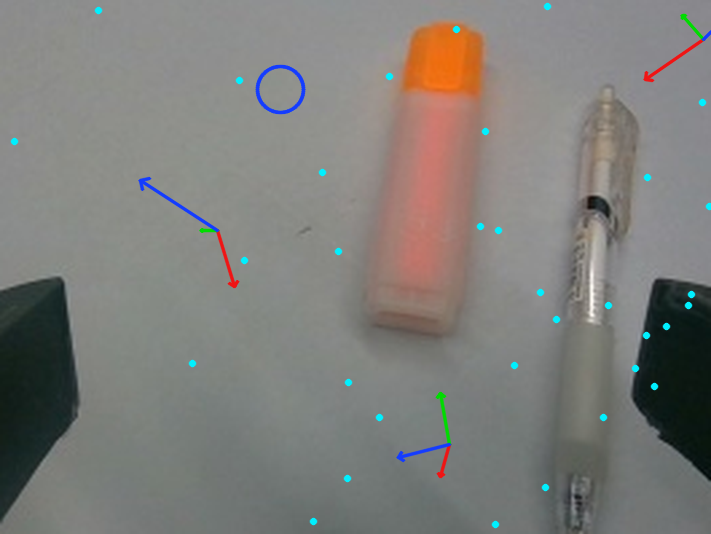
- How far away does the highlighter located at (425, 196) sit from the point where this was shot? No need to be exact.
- 17 cm.
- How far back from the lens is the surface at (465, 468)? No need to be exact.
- 14 cm.
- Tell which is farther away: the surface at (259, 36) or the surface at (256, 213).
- The surface at (259, 36).
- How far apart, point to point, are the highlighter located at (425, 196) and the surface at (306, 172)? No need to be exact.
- 4 cm.
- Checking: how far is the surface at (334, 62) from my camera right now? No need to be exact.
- 22 cm.
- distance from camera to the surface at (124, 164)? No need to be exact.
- 19 cm.
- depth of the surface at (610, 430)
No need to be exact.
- 15 cm.
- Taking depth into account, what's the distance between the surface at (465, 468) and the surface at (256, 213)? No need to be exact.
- 10 cm.
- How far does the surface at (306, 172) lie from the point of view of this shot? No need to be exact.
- 19 cm.
